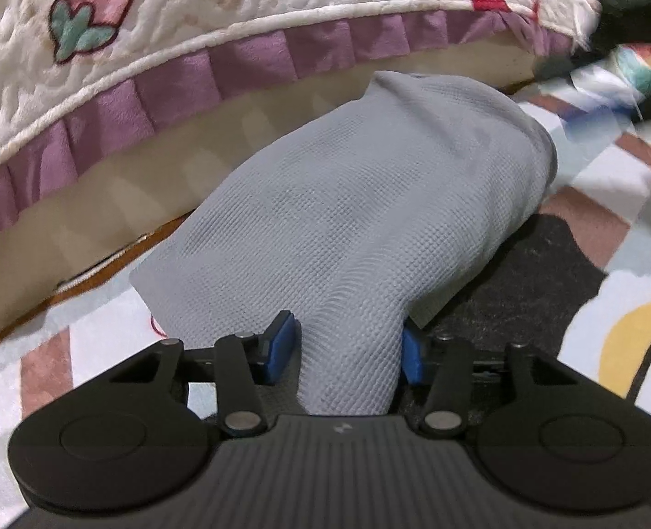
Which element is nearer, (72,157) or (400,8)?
(72,157)

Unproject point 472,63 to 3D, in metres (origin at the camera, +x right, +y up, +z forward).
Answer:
(0.163, 0.225, 0.312)

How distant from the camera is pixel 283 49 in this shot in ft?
0.717

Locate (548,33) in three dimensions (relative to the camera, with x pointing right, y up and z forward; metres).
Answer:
(0.311, 0.324, 0.324)

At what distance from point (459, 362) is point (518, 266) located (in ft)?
0.443

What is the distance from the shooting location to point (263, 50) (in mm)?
214

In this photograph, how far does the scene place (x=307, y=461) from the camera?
0.054 m

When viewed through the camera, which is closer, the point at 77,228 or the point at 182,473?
the point at 182,473

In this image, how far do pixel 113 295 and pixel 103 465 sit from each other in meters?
0.219

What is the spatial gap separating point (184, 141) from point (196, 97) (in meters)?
0.036

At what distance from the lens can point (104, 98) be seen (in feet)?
0.582

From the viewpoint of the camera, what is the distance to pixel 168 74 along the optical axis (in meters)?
0.192

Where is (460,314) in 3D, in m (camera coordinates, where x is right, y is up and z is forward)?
(0.071, -0.027, 0.171)

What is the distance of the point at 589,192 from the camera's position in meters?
0.219

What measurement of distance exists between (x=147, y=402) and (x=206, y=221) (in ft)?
0.445

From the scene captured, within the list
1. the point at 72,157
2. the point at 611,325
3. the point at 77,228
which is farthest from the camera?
the point at 77,228

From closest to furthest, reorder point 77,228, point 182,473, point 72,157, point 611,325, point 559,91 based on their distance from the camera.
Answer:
point 182,473
point 611,325
point 72,157
point 77,228
point 559,91

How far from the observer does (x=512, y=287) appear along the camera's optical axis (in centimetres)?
17.6

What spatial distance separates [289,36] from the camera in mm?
215

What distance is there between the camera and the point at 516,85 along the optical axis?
1.204 ft

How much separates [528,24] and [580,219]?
0.741ft

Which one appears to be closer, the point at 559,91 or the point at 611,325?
the point at 611,325

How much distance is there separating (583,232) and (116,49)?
0.345 metres
